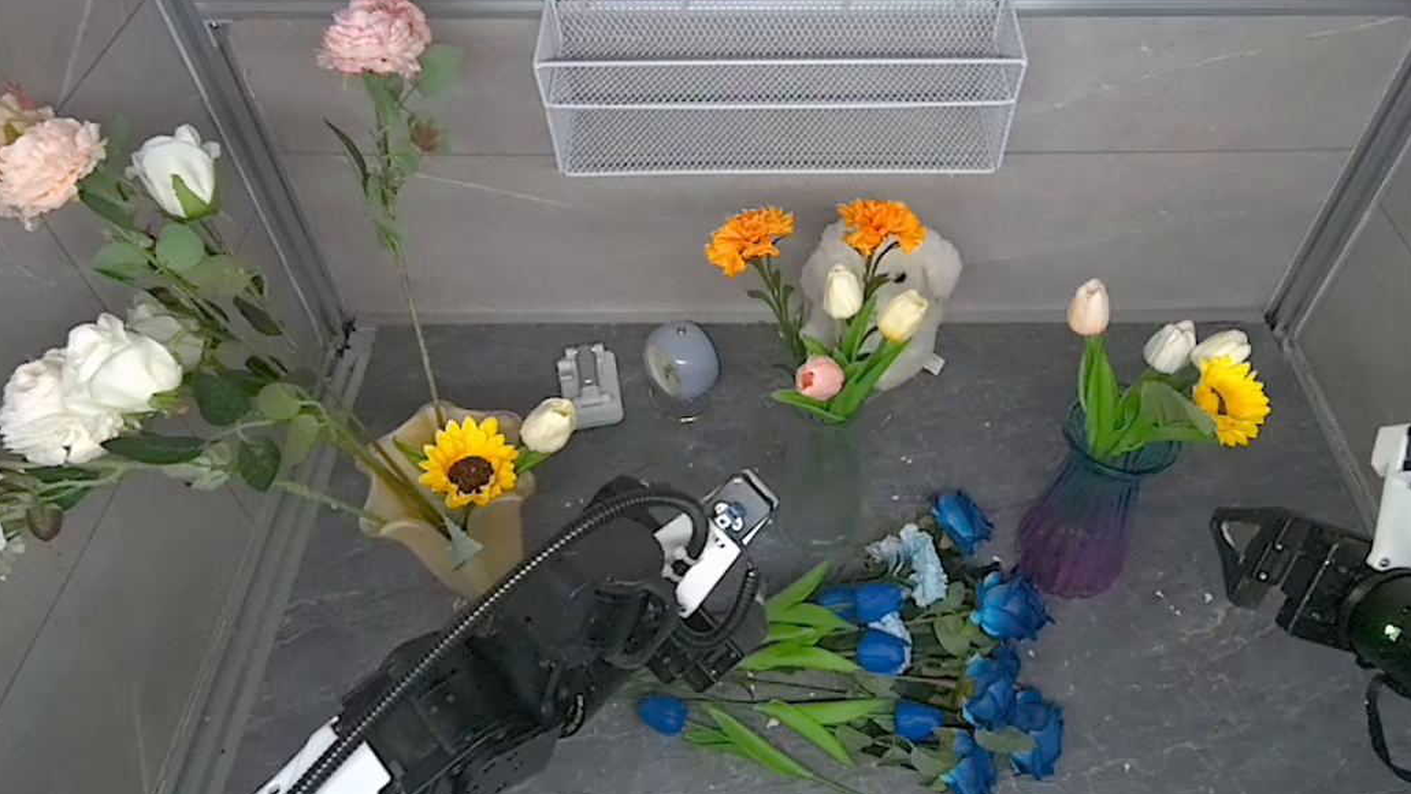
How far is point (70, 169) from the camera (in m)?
0.631
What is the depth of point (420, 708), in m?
0.482
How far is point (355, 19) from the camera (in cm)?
75.2
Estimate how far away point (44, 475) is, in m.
0.582
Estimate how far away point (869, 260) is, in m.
0.863
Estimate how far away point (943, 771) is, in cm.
83.5
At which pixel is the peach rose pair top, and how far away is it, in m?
(17, 156), 0.625 m
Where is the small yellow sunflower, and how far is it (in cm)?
(470, 464), 77.8 cm
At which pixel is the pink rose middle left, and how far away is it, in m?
(374, 33), 0.748 m
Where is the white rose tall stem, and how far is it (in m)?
(177, 166), 0.701 m
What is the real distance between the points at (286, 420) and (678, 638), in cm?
28.9
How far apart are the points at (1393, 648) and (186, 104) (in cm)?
109.6
